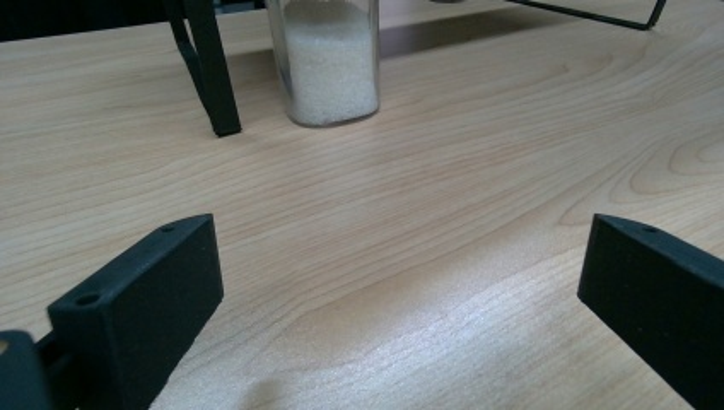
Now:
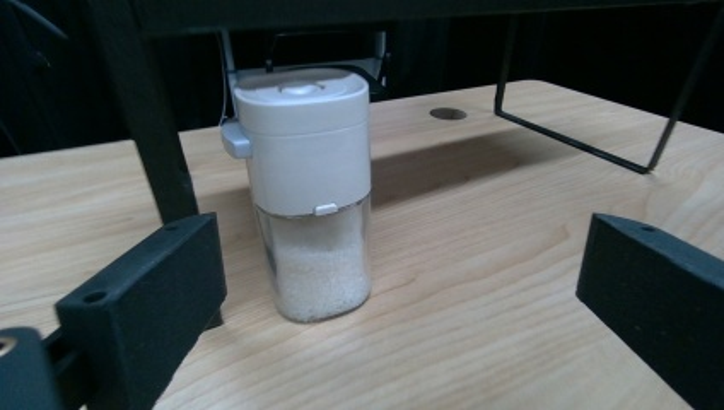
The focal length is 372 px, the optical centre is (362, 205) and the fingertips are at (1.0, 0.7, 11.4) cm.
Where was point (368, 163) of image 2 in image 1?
out of view
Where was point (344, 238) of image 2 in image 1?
[353, 26]
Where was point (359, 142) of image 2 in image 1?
out of view
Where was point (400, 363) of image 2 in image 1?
[412, 146]
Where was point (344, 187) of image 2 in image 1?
out of view
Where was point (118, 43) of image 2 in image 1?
out of view
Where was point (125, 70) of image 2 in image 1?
out of view
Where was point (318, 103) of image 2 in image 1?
out of view
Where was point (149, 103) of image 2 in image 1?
out of view
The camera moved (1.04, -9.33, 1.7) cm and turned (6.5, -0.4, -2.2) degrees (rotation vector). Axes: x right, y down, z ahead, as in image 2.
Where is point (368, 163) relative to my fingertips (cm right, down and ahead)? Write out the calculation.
Same point in image 1: out of view, so can't triangulate
Depth by eye ≈ 19.6 cm
Right of the camera = (x - centre x) * depth / focal length = (368 - 362) * 19.6 / 372 = 0.3 cm
Down from the camera = (y - centre y) * depth / focal length = (163 - 205) * 19.6 / 372 = -2.2 cm
From the fingertips = (right, down, depth) - fingertips = (0.3, -2.2, 19.6) - (1.0, 0.7, 11.4) = (-0.7, -2.9, 8.2) cm
If I closed now, would that point be between the fingertips? no
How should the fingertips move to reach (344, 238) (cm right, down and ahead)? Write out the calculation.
Same point in image 1: (353, 26)
Lens distortion: small
Without the rotation = (353, 26) rotated by (-6.5, 0.4, 2.2) degrees = (362, 75)
Parallax in y = 75 - 238 = -163 px
Pixels from centre = 75 - 205 = -130 px
Depth = (focal length * move down - pixels from centre * move ahead) / parallax = (372 * (-9.33) - (-130) * 1.7) / (-163) = (-3470.76 - (-221)) / (-163) = -3249.76 / (-163) = 19.9 cm
Right of the camera = (x - centre x) * depth / focal length = (344 - 362) * 19.9 / 372 = -1.0 cm
Down from the camera = (y - centre y) * depth / focal length = (238 - 205) * 19.9 / 372 = 1.8 cm
From the fingertips = (right, down, depth) - fingertips = (-1.0, 1.8, 19.9) - (1.0, 0.7, 11.4) = (-2.0, 1.1, 8.5) cm
If I closed now, would that point be between the fingertips? no
